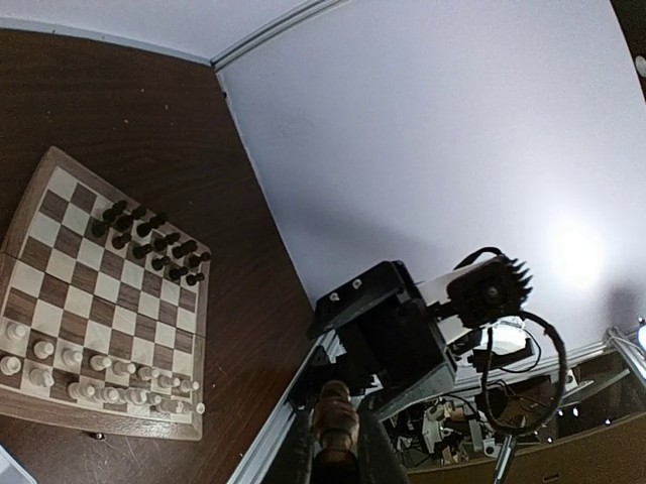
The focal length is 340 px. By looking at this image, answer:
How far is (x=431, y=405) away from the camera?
1002 millimetres

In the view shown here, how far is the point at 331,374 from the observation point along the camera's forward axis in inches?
25.89

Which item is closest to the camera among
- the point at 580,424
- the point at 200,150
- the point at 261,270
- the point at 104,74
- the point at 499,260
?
the point at 499,260

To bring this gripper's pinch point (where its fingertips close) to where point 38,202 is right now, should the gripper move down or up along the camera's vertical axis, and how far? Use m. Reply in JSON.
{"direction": "up", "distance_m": 0.105}

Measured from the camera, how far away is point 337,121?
735 millimetres

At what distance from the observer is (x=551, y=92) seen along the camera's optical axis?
0.583 metres

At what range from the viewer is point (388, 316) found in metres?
0.249

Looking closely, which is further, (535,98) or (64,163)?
(535,98)

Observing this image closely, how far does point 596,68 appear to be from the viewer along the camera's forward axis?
1.742 ft

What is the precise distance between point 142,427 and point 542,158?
85.0 cm

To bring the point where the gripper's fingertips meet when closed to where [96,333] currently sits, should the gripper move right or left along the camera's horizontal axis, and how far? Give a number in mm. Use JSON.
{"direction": "left", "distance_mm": 249}

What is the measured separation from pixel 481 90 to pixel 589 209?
0.370m

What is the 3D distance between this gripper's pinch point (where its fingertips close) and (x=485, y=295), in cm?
14.9

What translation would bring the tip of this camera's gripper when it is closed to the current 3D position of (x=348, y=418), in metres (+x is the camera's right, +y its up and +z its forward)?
(0.004, -0.001, 0.008)

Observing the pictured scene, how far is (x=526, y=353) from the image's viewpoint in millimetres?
486

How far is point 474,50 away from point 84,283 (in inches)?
31.61

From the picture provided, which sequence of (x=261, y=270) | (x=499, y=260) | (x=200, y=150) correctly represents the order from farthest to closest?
(x=261, y=270) → (x=200, y=150) → (x=499, y=260)

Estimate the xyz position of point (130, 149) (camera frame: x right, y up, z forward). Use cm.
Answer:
(-29.9, 15.2, 43.0)

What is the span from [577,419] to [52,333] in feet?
12.156

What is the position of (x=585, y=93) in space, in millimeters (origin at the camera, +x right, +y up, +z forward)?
(567, 354, 557)

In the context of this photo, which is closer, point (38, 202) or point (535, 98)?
point (38, 202)

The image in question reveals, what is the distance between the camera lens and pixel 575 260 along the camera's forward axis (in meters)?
0.669

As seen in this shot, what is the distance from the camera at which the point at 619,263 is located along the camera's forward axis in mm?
635

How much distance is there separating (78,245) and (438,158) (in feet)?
2.218

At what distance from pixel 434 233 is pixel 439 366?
574 mm

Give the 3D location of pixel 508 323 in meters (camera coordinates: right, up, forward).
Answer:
(0.265, -0.108, 0.458)

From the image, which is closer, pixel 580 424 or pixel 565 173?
pixel 565 173
